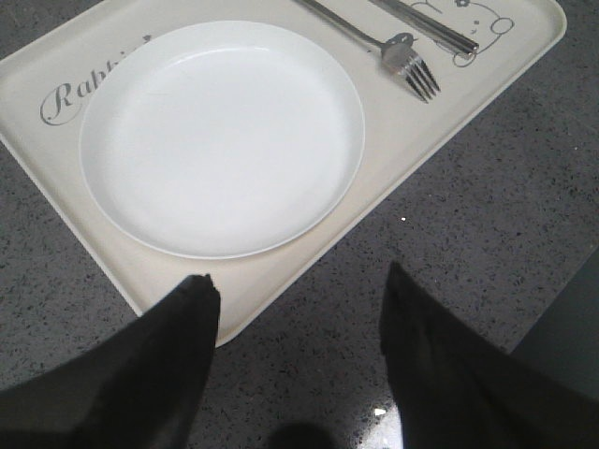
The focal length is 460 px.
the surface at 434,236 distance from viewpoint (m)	0.288
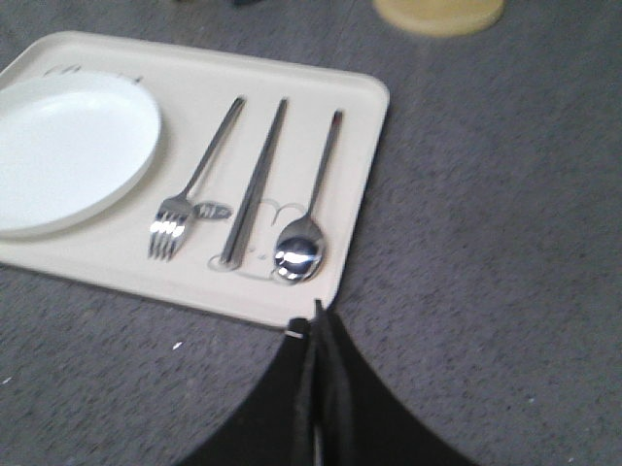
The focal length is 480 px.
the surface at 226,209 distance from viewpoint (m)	0.376
